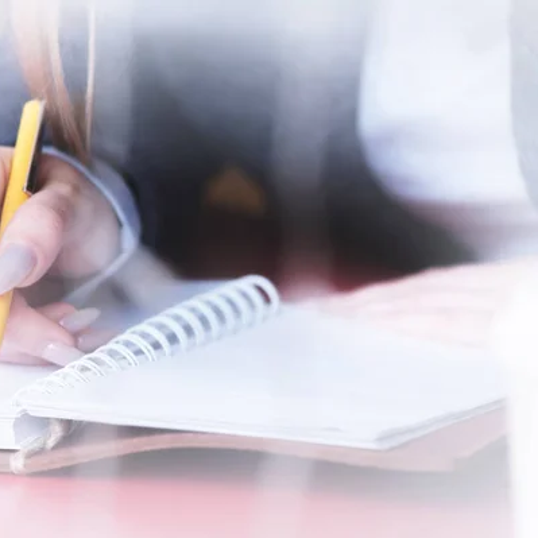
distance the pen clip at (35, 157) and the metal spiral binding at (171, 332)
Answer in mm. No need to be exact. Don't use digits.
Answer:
One hundred one millimetres
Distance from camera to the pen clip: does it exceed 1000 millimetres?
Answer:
No
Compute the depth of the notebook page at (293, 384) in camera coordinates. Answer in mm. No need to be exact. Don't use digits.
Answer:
Five hundred thirty-two millimetres
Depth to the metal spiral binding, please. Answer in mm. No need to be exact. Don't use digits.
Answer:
Five hundred eighty-one millimetres
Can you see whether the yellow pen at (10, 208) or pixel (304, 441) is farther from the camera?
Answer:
The yellow pen at (10, 208)
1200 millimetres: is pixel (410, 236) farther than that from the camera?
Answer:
No
